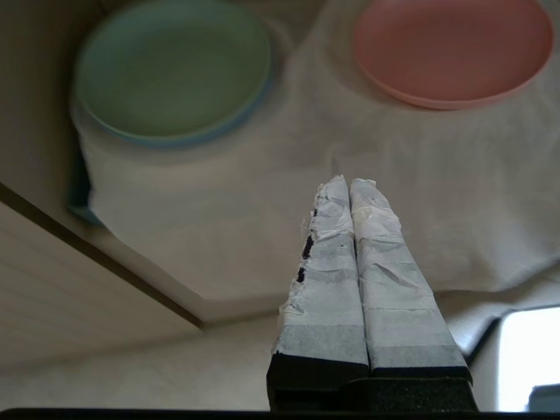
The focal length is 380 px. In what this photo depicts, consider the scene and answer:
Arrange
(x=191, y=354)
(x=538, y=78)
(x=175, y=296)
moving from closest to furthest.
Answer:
(x=538, y=78)
(x=175, y=296)
(x=191, y=354)

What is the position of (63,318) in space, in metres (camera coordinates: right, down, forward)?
(-0.318, 0.161, 0.584)

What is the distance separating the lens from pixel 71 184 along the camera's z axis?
1.323ft

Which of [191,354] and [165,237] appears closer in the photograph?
[165,237]

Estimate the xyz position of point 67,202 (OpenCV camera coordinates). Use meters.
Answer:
(-0.210, -0.007, 0.395)

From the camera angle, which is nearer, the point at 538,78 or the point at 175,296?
the point at 538,78

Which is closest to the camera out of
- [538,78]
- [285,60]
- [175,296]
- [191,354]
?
[538,78]

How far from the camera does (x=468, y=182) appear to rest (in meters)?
0.38

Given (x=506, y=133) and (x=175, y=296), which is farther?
(x=175, y=296)

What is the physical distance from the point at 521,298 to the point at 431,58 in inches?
23.06

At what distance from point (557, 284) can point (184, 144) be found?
0.78m

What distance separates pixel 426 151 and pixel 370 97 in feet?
0.26

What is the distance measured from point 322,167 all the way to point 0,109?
284 millimetres

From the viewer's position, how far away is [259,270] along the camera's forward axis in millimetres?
498

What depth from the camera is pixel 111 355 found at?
802 millimetres

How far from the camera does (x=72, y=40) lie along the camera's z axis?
0.47m

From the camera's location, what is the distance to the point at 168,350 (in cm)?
78.7

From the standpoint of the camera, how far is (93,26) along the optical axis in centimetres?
53.1

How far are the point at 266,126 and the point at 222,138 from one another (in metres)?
0.04

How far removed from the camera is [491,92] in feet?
1.15

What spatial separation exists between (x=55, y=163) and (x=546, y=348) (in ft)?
1.98

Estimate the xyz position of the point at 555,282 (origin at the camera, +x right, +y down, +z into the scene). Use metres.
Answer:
(0.571, 0.149, 0.723)

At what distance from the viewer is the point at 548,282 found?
2.377ft
